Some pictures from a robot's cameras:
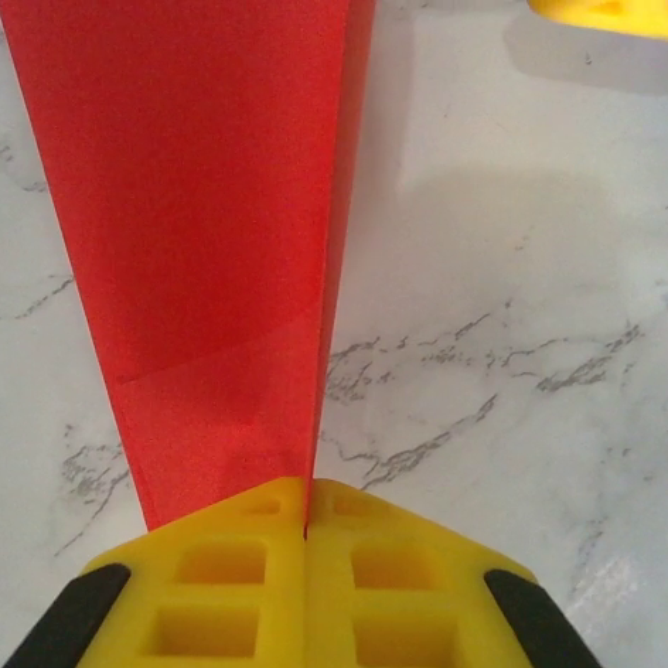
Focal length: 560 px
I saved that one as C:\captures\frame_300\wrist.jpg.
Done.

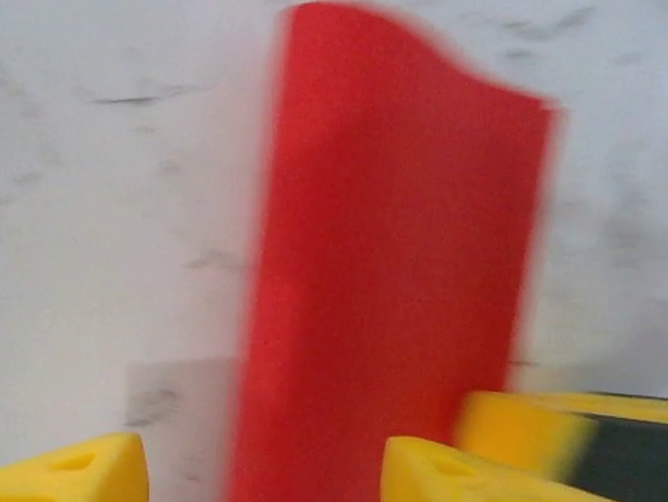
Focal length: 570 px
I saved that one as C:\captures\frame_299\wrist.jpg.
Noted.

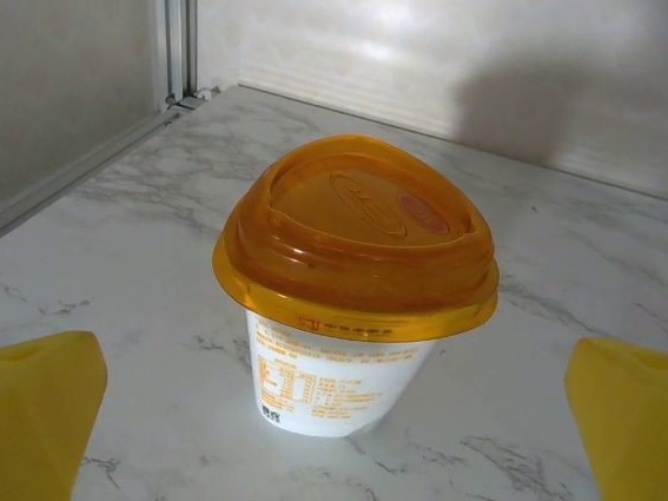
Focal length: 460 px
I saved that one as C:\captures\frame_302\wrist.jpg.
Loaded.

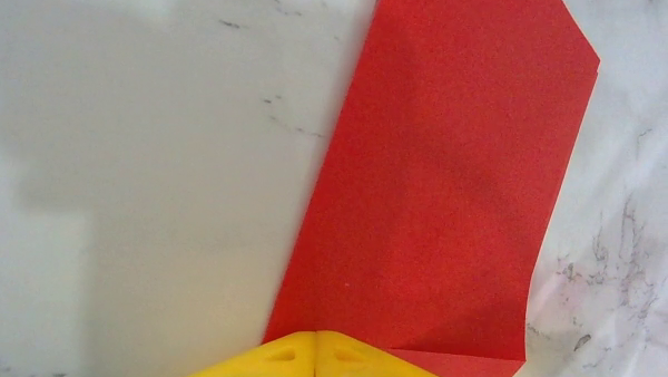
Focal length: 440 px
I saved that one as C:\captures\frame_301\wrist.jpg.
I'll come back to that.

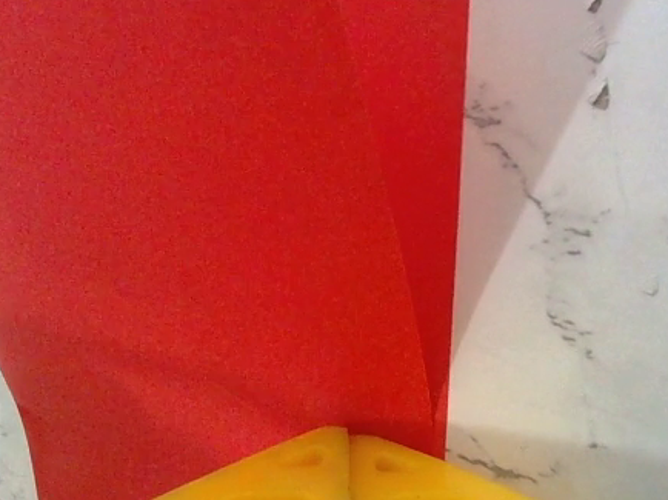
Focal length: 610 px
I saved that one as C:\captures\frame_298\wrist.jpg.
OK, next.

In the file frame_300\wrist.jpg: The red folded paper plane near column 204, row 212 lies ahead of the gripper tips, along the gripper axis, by 5 centimetres.
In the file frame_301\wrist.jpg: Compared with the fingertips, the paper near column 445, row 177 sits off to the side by 3 centimetres right.
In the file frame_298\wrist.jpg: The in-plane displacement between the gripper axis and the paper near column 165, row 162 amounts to 3 centimetres left and 4 centimetres up.
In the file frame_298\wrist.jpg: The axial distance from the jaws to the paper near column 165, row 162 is 2 centimetres.
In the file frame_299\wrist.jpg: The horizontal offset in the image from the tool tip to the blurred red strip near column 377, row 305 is 3 centimetres right.
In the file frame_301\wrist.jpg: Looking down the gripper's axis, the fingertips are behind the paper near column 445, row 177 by 3 centimetres.
